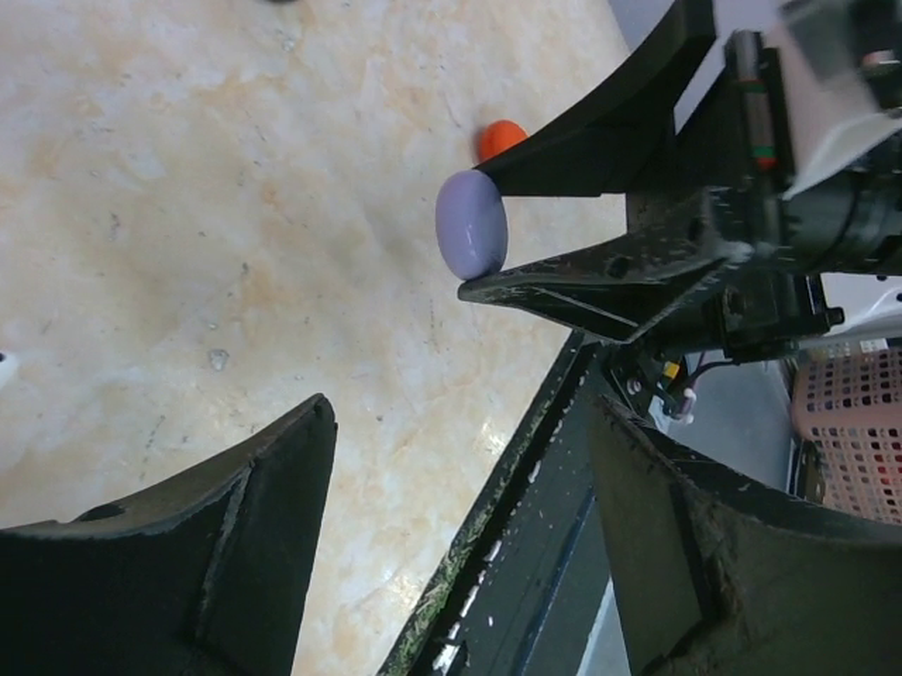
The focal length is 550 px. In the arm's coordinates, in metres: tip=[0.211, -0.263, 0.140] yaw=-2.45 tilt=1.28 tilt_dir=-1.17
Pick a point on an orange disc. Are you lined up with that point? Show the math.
Orange disc: pixel (498, 138)
Where the gripper would land if lowered straight down: (261, 445)
Gap right in the picture ≈ 0.137 m
Gap up in the picture ≈ 0.217 m
Picture right, in the arm's axes = (cos(yaw), sin(yaw)) = (cos(-2.45), sin(-2.45)) = (-0.770, -0.638)
Picture up, in the arm's axes = (-sin(yaw), cos(yaw)) = (0.638, -0.770)
Move = gap right × picture right + gap up × picture up = 0.137 × (-0.770, -0.638) + 0.217 × (0.638, -0.770) = (0.033, -0.254) m
Target = tip + move = (0.211, -0.263) + (0.033, -0.254) = (0.244, -0.517) m
Distance to move = √(0.033² + (-0.254)²) = 0.256 m
Lined up (within 0.02 m)? 0.256 ≥ 0.02, so no
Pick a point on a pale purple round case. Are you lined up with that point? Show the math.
Pale purple round case: pixel (471, 226)
Where the gripper would land if lowered straight down: (261, 445)
Gap right in the picture ≈ 0.038 m
Gap up in the picture ≈ 0.084 m
Picture right, in the arm's axes = (cos(yaw), sin(yaw)) = (cos(-2.45), sin(-2.45)) = (-0.770, -0.638)
Picture up, in the arm's axes = (-sin(yaw), cos(yaw)) = (0.638, -0.770)
Move = gap right × picture right + gap up × picture up = 0.038 × (-0.770, -0.638) + 0.084 × (0.638, -0.770) = (0.024, -0.089) m
Target = tip + move = (0.211, -0.263) + (0.024, -0.089) = (0.235, -0.352) m
Distance to move = √(0.024² + (-0.089)²) = 0.092 m
Lined up (within 0.02 m)? 0.092 ≥ 0.02, so no
